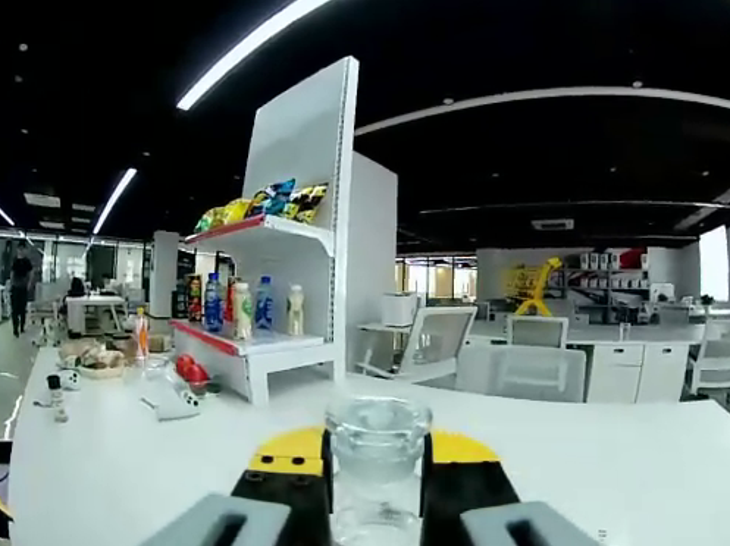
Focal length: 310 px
In the real scene, the point at <435, 257> and the point at <442, 254> are separated by 0.5 ft, point to point.
In the real scene, the point at <508, 206> and the point at <257, 144> are separated by 14.7 ft, point to point.
In the real scene, the point at <328, 27> and the point at <545, 310> are separated by 9.0 ft, point to point.
Comparing the point at <508, 206> and the point at <257, 144>, the more distant object is the point at <508, 206>.
From the lens, the point at <442, 254> is about 18.9 ft away.
The range offset of the point at <435, 257> beyond the point at <328, 27> is 13.5 ft.
The distance from the camera to the point at <545, 310> is 7.1 ft.
